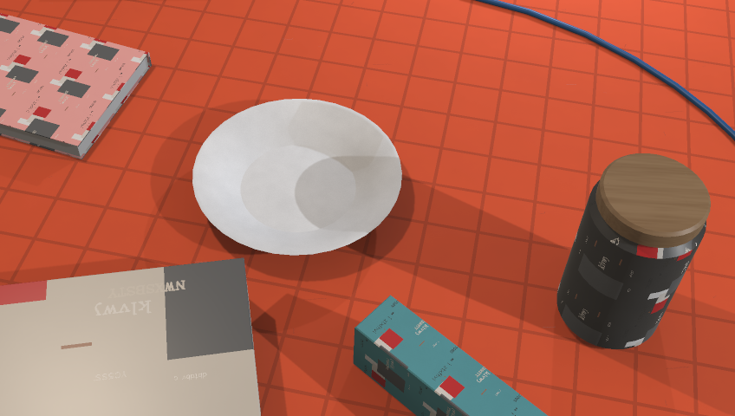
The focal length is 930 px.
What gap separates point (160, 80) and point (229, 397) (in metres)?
0.354

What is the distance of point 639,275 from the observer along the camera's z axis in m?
0.586

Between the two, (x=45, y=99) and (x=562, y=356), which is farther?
(x=45, y=99)

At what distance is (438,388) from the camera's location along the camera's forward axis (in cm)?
58.3

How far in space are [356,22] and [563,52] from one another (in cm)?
19.6

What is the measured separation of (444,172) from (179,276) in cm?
24.6

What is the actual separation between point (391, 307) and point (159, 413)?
0.164 metres

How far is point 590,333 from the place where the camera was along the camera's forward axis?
64.9 centimetres

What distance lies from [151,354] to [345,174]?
23.7 centimetres

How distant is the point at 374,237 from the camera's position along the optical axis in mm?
718

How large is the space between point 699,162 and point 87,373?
51.6 centimetres

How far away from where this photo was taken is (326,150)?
0.769 meters

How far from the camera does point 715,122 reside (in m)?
0.810

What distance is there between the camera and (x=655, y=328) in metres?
0.660

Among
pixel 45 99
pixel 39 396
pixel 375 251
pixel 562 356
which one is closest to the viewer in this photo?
pixel 39 396

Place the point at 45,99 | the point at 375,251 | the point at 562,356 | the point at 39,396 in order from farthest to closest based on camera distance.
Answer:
1. the point at 45,99
2. the point at 375,251
3. the point at 562,356
4. the point at 39,396

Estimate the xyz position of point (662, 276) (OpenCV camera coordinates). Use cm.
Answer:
(18.7, 4.3, 58.7)

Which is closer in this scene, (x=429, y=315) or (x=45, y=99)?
(x=429, y=315)

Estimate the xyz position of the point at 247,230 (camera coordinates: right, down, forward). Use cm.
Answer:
(-9.1, 1.7, 70.2)

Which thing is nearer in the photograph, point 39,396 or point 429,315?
point 39,396

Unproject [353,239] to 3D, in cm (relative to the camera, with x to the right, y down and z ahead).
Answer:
(-1.1, 2.3, 68.7)

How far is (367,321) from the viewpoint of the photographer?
613mm

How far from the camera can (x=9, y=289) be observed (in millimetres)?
615
